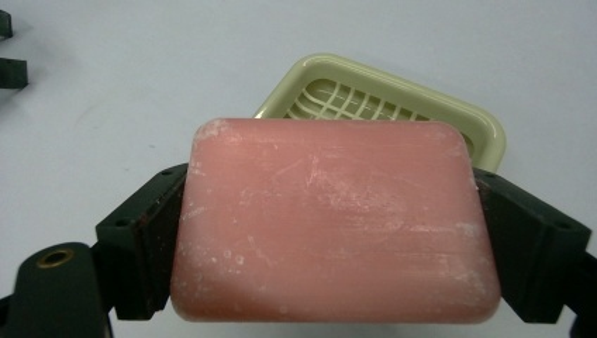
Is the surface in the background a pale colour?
Yes, it is pale.

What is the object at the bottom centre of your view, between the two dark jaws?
It is a pink block that looks like a bar of soap.

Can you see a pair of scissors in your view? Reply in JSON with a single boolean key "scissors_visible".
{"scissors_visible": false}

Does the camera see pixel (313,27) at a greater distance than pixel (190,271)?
yes

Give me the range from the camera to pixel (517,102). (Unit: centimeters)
19.2

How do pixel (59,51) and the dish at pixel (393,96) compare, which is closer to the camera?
dish at pixel (393,96)

